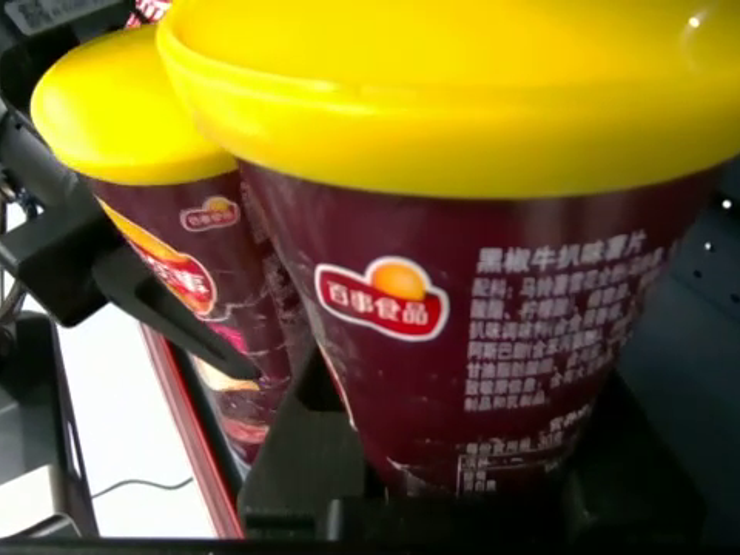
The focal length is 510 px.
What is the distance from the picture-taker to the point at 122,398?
1.375m

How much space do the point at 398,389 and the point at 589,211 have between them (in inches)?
1.24

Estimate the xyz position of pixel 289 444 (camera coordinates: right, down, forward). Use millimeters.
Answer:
(-13, 27, 81)

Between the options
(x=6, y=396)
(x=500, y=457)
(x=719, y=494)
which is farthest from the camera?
(x=6, y=396)

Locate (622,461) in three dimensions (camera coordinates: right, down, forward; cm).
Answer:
(3.9, 2.8, 7.4)

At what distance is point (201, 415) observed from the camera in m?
0.321

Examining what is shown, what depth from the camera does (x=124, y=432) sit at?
130.7 cm

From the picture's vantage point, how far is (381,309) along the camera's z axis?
0.176 ft

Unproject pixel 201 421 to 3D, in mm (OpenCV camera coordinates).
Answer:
(-104, 90, 318)

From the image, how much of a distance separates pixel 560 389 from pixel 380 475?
1.31 inches

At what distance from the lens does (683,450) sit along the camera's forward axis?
9.99 inches

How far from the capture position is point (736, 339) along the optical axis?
0.279 meters

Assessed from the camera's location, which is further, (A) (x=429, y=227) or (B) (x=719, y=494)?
(B) (x=719, y=494)

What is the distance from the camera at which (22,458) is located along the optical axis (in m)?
0.465

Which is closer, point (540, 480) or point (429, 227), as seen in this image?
point (429, 227)

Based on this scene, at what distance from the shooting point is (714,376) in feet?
0.902

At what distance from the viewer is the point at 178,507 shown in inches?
45.20

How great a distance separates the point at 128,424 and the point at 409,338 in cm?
145.7

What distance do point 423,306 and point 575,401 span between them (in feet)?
0.090

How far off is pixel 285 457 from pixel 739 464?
0.894 feet

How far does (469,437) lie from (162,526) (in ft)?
4.218

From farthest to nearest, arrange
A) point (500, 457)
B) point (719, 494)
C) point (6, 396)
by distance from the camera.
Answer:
point (6, 396) > point (719, 494) > point (500, 457)

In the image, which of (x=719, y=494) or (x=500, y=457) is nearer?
(x=500, y=457)
